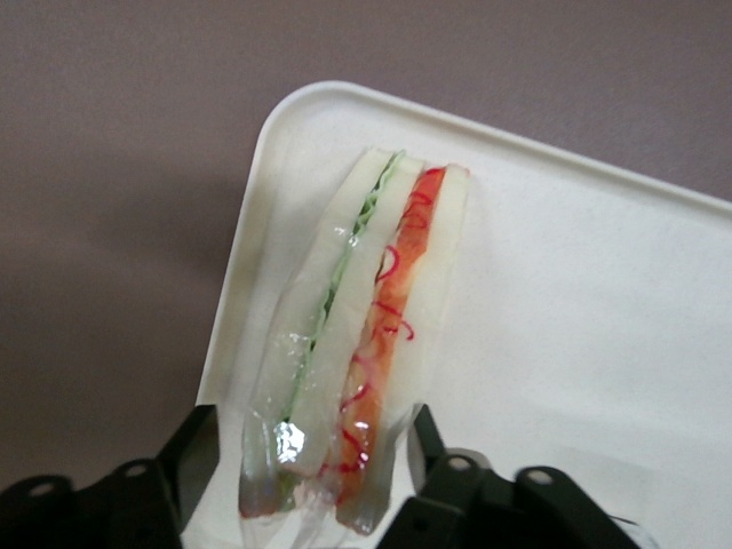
Query: Tell me the distance from the camera to the surface at <317, 134>.
Result: From the lens, the surface at <317, 134> is about 20.6 cm away.
Query: How far is the surface at <327, 268> located from the surface at <651, 235>?
Result: The distance separating the surface at <327, 268> and the surface at <651, 235> is roughly 15.5 cm.
Query: Say whether the surface at <190, 247> sits closer to the lens than the surface at <327, 268> does.
Result: No
